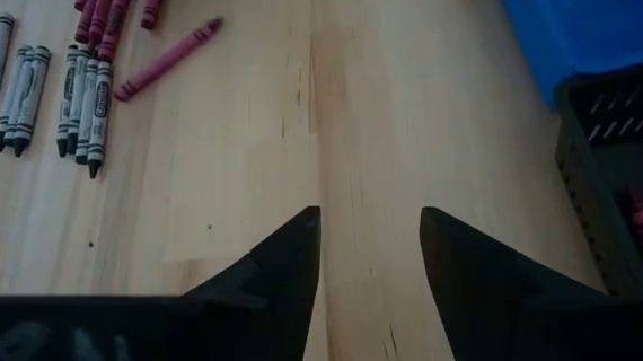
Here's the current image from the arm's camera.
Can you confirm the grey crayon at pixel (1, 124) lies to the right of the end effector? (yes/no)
no
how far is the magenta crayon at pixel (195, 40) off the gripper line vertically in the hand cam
Looks like 0.048 m up.
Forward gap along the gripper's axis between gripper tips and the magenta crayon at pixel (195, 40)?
0.175 m along the approach axis.
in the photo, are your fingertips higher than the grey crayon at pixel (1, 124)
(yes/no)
No.
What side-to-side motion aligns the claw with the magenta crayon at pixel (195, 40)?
0.116 m left to line up with the magenta crayon at pixel (195, 40).
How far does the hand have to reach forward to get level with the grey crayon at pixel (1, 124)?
About 0.154 m, forward only.
